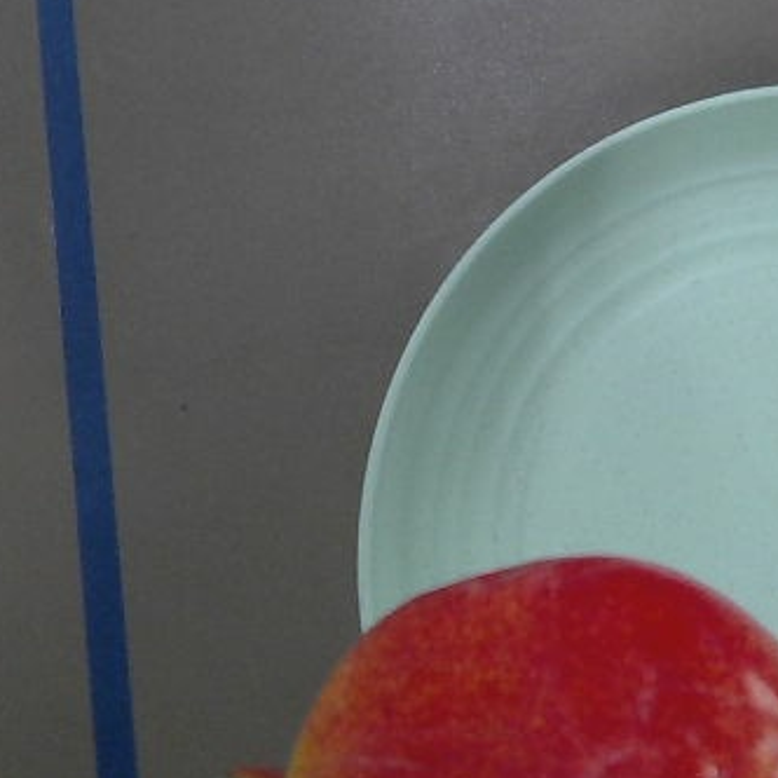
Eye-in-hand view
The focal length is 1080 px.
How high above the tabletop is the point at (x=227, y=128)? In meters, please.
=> 0.000 m.
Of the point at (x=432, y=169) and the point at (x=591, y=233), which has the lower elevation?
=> The point at (x=432, y=169).
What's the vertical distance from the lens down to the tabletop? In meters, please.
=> 0.287 m.
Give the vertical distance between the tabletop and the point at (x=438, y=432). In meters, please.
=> 0.025 m.
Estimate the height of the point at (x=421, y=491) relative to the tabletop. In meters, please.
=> 0.024 m.
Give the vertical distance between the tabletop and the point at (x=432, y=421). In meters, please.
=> 0.026 m.
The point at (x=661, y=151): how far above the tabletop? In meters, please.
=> 0.026 m.
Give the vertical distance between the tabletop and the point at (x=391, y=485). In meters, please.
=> 0.026 m.
